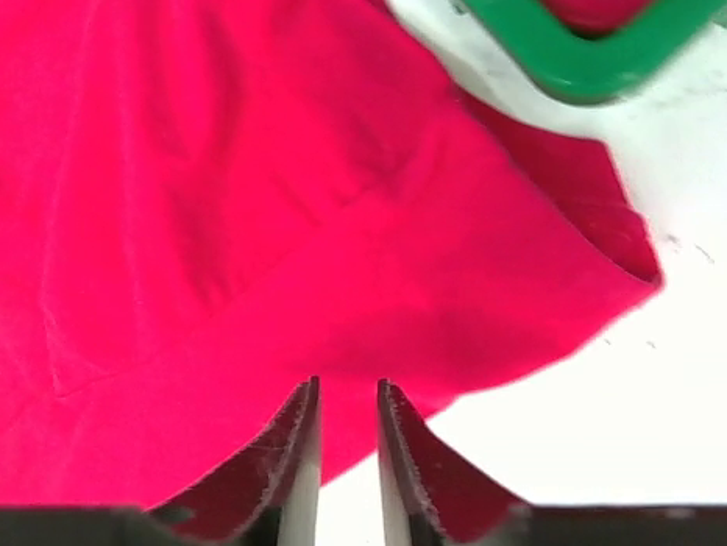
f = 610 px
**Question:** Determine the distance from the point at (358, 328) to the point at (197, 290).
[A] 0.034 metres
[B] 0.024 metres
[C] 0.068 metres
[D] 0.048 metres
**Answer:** C

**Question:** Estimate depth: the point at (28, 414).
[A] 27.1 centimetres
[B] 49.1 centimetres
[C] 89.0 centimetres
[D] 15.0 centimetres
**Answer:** A

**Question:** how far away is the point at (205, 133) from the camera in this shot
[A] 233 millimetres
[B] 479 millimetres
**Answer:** A

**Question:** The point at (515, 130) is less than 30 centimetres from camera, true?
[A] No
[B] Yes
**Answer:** B

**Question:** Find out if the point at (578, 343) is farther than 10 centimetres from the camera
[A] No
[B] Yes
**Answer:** B

